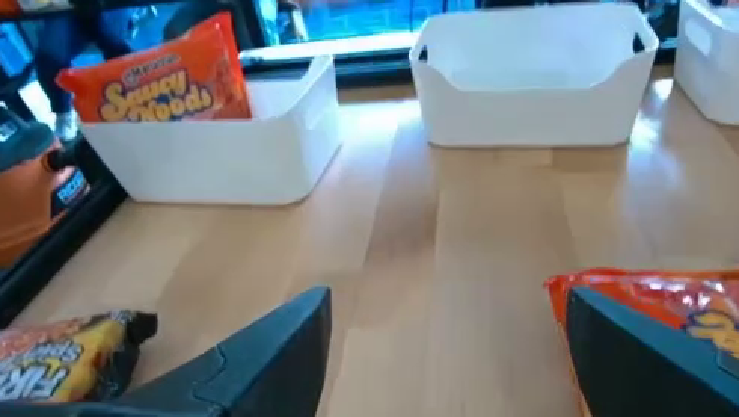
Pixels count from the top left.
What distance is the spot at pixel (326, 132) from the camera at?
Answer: about 17.3in
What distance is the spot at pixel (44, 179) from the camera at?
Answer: about 66.5in
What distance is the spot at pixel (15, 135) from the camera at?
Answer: about 66.3in
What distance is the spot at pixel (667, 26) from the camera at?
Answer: about 19.4in
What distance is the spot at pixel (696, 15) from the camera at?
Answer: about 16.2in
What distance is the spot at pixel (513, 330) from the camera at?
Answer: about 10.7in
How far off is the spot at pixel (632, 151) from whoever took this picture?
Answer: about 15.4in
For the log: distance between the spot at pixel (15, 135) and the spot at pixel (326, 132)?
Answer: about 66.5in
